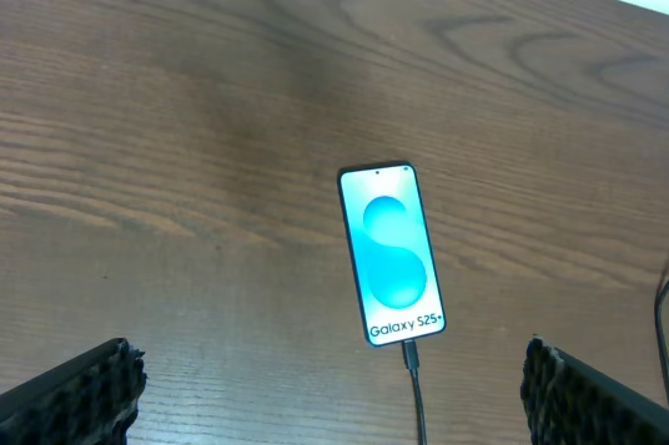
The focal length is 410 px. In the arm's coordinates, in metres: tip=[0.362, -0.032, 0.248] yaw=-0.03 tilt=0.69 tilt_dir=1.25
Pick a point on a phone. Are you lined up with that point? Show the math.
Phone: at (401, 303)
Going straight down, the gripper lands at: (262, 323)
Gap right in the picture ≈ 0.119 m
Gap up in the picture ≈ 0.018 m
Picture right, in the arm's axes = (cos(yaw), sin(yaw)) = (cos(-0.03), sin(-0.03)) = (1.000, -0.030)
Picture up, in the arm's axes = (-sin(yaw), cos(yaw)) = (0.030, 1.000)
Move = gap right * picture right + gap up * picture up = 0.119 * (1.000, -0.030) + 0.018 * (0.030, 1.000) = (0.120, 0.014) m
Target = tip + move = (0.362, -0.032) + (0.120, 0.014) = (0.482, -0.018) m
Distance to move = sqrt(0.120^2 + 0.014^2) = 0.121 m
Lined up (within 0.02 m)? 0.121 >= 0.02, so no
